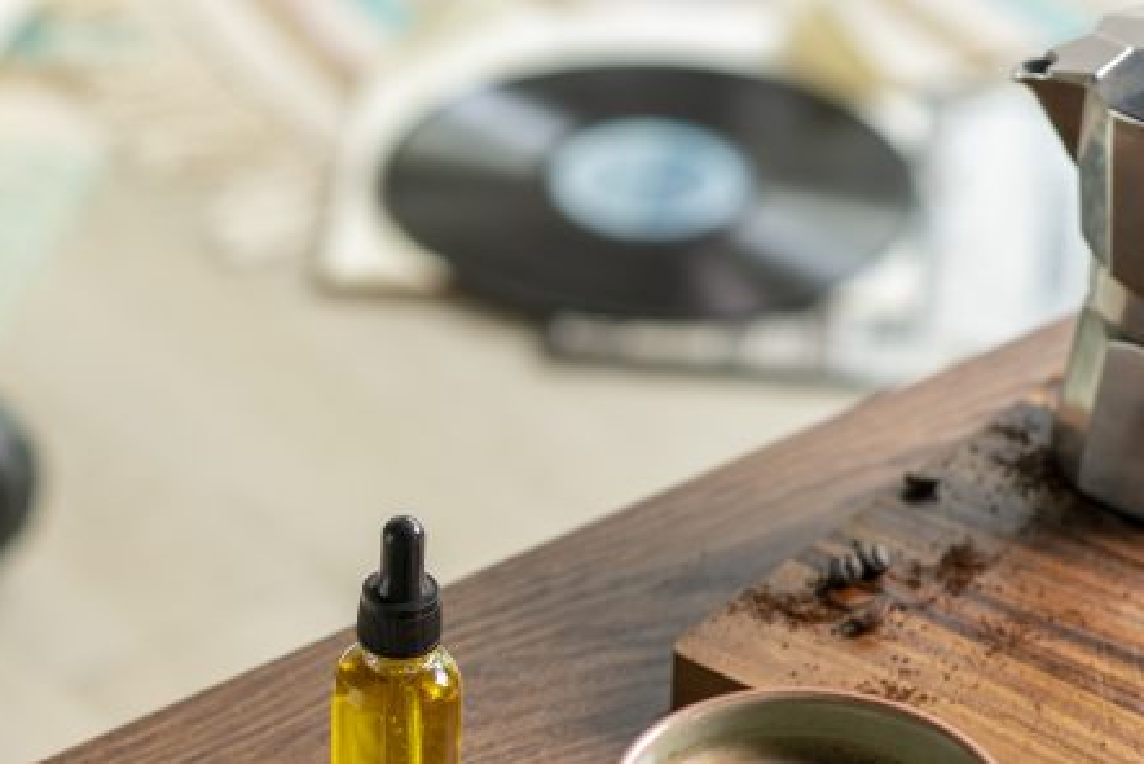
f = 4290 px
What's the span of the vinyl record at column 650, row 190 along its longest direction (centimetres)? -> around 26.9 centimetres
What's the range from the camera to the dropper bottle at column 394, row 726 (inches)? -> The dropper bottle at column 394, row 726 sits about 42.9 inches away.
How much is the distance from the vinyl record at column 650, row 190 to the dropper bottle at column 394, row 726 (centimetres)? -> Estimated: 112.0 centimetres.
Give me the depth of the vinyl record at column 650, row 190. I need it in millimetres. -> The camera is 2165 millimetres from the vinyl record at column 650, row 190.
